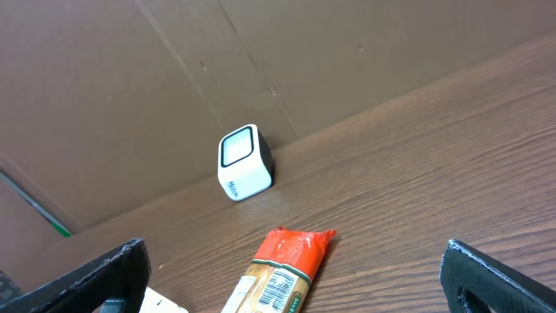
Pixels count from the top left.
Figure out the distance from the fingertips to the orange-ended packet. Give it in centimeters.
about 22.5 cm
